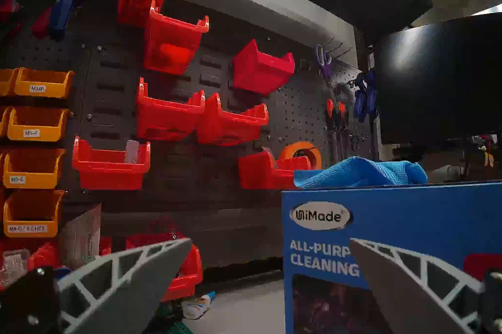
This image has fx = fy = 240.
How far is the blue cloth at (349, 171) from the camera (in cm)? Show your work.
Physical size: about 15.1 cm
Edge pixels: (293, 174), (422, 169)
Size in pixels = sqrt((422 - 293)^2 + (174 - 169)^2) = 129 px
Depth = focal length * physical size / size in pixels = 240 * 15.1 / 129 = 28.1 cm
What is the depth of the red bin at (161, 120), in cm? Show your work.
Physical size: about 9.8 cm
Edge pixels: (136, 106), (198, 119)
Size in pixels = sqrt((198 - 136)^2 + (119 - 106)^2) = 63 px
Depth = focal length * physical size / size in pixels = 240 * 9.8 / 63 = 37.3 cm
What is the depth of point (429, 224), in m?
0.142
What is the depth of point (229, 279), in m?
0.616
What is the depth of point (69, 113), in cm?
40.0
